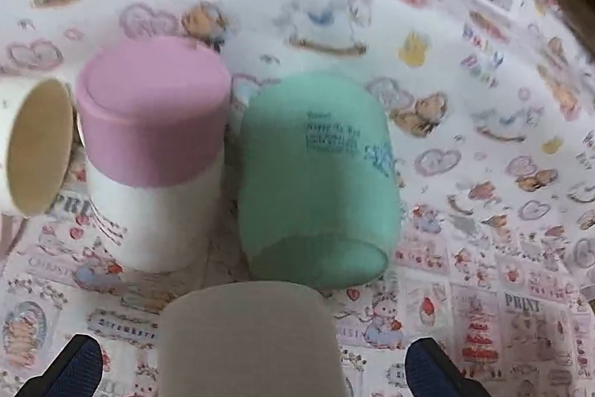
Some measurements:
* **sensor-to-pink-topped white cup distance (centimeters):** 12.9
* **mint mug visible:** yes
